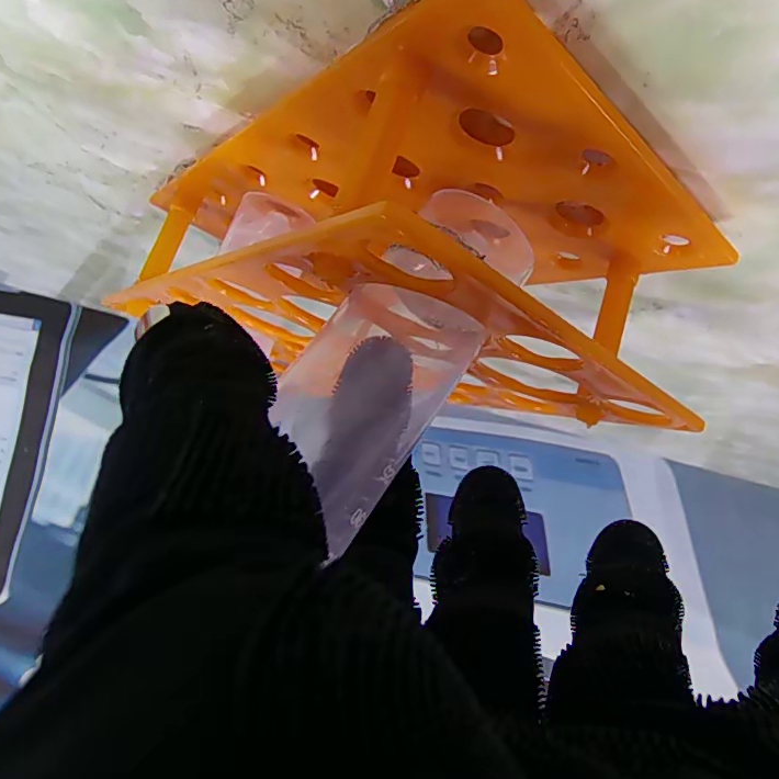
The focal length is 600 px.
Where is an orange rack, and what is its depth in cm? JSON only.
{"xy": [459, 105], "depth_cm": 12.6}
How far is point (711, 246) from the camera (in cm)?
15.3
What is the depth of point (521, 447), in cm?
70.3
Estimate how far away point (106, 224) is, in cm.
30.6
